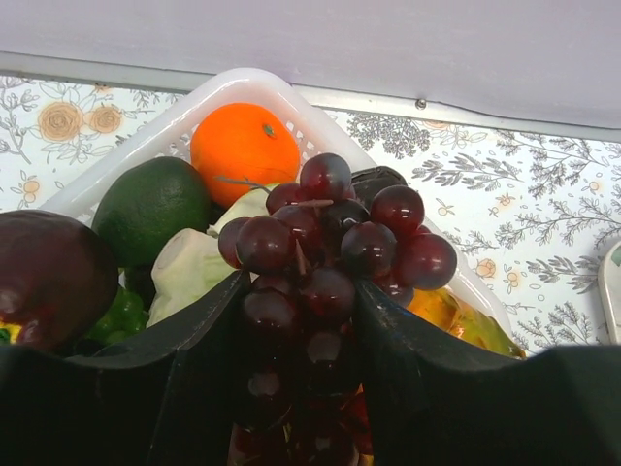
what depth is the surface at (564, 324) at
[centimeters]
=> 34 centimeters
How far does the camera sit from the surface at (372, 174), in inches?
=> 9 inches
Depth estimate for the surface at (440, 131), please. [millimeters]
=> 373 millimeters
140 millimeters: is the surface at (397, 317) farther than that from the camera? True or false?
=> False
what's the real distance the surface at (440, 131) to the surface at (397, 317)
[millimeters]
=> 321 millimeters
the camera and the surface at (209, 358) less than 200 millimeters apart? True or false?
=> True
